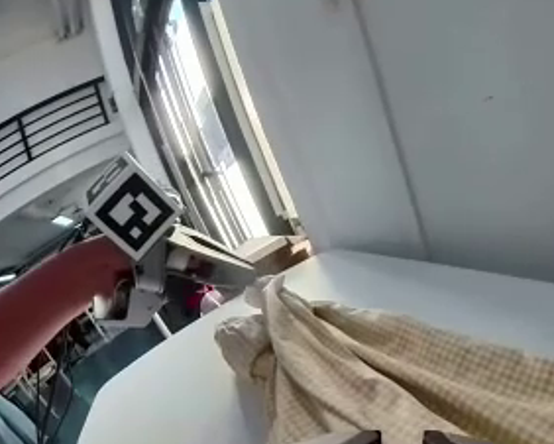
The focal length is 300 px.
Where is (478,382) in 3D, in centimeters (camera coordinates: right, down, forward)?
(13.5, 11.2, 15.4)

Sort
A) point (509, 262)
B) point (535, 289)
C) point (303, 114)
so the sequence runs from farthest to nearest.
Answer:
point (303, 114), point (509, 262), point (535, 289)

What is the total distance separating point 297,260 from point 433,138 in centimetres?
51.0

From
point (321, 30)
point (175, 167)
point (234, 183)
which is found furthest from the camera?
point (175, 167)

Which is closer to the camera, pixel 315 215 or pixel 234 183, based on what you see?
pixel 315 215

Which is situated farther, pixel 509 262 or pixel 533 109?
pixel 509 262

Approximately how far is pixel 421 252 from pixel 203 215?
297.9 centimetres

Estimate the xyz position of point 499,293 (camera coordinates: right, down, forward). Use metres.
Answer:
(0.230, 0.069, 0.246)

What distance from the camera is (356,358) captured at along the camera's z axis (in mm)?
233

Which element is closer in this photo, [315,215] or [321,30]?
[321,30]

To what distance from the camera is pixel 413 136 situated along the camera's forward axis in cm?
41.4

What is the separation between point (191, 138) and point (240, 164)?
0.886 m

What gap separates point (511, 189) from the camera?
0.292 meters

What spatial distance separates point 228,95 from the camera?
1680mm

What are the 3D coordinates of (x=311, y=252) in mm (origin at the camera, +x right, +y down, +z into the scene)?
(90, 81, 821)

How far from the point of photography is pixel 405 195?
1.535 feet

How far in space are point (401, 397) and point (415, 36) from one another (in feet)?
1.404

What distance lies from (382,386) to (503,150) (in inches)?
12.17

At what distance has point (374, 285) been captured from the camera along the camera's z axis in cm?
41.7

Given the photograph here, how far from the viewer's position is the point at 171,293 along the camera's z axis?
346 mm

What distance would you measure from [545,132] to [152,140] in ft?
14.216

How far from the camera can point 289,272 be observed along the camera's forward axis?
692 mm

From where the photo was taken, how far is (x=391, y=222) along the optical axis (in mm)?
522
